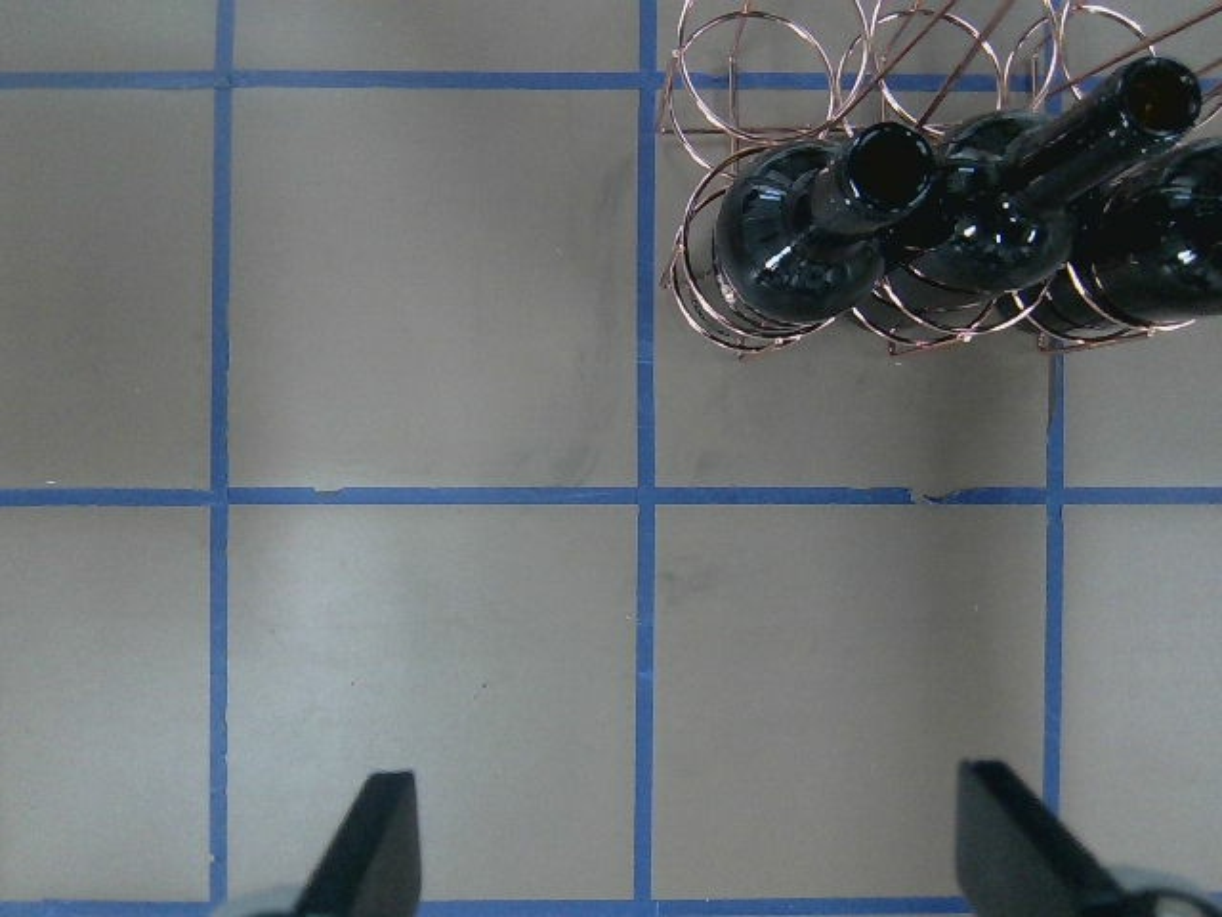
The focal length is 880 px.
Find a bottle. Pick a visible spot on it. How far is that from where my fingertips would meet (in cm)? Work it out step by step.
Where the fingertips would meet: at (681, 784), depth ≈ 16.0 cm
Bottle: at (804, 214), depth ≈ 32.1 cm
Forward = object depth - fingertip depth = 32.1 - 16.0 = 16.1 cm
Right of the fingertips ≈ 5.6 cm
Down from the fingertips ≈ -14.7 cm
Straight-line distance = √(forward² + right² + down²) = √(16.1² + 5.6² + (-14.7)²) = 22.5 cm
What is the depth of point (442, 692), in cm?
51.3
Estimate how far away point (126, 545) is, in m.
0.508
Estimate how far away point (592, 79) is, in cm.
50.9
